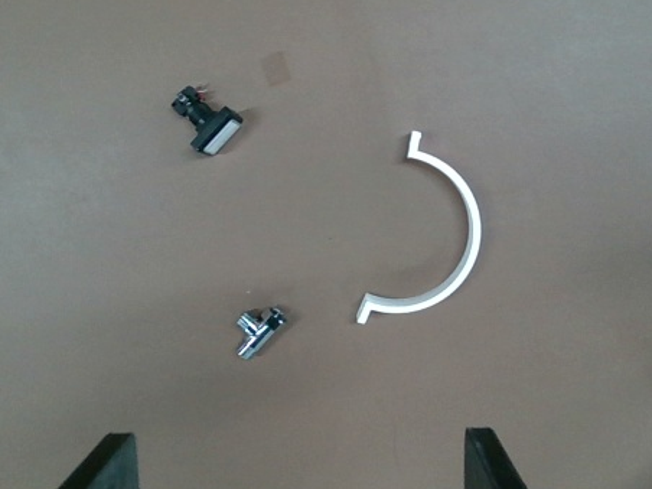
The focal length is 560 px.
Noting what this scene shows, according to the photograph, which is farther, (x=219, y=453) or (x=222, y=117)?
(x=219, y=453)

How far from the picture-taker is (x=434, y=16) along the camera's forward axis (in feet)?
1.729

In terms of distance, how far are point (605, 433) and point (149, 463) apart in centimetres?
48.4

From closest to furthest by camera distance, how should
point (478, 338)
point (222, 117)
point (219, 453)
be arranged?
point (222, 117), point (478, 338), point (219, 453)

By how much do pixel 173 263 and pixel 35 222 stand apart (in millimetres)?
151

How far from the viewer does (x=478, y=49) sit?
0.528 meters

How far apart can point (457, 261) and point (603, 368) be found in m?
0.187

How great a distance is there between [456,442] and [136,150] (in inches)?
17.56

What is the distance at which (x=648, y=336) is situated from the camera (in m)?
0.556

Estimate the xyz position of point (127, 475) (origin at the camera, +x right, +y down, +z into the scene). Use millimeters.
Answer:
(-52, 60, 148)

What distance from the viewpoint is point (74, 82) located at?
0.559 metres

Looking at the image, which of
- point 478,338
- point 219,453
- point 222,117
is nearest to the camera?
point 222,117

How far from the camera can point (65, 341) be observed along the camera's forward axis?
59.8cm

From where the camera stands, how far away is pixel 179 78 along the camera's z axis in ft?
1.810

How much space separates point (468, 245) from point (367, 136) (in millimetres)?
146

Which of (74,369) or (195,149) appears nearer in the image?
(195,149)

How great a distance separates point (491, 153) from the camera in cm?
54.1

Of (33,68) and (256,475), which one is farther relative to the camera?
(256,475)

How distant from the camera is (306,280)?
22.50 inches

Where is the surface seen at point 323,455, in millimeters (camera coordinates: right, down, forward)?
(-2, 223, 597)

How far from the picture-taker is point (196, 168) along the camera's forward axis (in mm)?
563

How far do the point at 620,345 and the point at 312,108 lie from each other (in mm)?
392

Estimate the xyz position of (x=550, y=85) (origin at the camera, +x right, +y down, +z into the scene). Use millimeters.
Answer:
(216, -153, 528)
